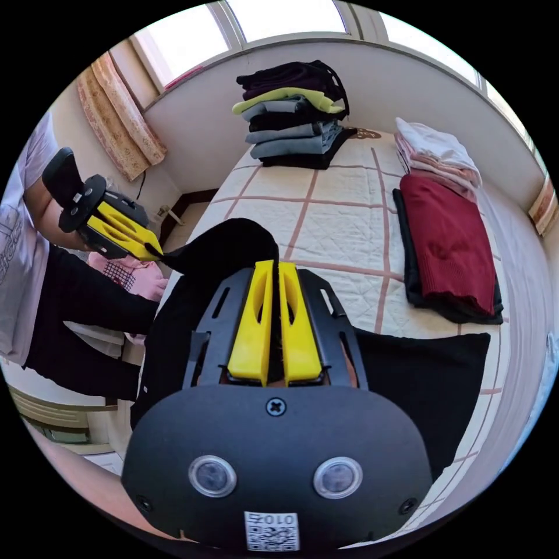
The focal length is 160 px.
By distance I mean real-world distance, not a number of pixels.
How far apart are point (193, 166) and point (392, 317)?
6.137ft

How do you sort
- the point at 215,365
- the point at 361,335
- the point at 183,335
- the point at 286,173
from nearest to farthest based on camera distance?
the point at 215,365, the point at 361,335, the point at 183,335, the point at 286,173

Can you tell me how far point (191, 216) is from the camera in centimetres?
160.4

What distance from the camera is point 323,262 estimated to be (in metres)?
0.328

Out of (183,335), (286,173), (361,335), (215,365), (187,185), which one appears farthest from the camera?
(187,185)

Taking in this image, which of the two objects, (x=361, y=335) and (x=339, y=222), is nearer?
(x=361, y=335)

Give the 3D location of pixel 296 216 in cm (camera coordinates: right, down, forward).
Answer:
(4.0, -17.6, 39.0)

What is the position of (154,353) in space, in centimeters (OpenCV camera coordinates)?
(-31.9, 17.3, 31.9)

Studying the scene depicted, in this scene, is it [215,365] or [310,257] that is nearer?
[215,365]

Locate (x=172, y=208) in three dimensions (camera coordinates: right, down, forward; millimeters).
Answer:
(-1239, -891, 1512)

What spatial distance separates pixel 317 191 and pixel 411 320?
15.81 inches

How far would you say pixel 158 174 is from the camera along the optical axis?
3.931 feet

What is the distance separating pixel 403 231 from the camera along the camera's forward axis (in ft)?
0.985

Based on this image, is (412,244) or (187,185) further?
(187,185)

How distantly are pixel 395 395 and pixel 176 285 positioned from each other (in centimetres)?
53.9

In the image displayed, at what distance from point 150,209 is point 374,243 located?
1.958m

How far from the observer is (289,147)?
1.371ft

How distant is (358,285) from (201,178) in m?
1.789

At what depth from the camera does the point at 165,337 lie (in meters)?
0.329

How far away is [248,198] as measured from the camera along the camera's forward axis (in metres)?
0.450

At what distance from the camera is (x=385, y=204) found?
1.149 feet

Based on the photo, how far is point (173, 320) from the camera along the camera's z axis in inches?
13.39
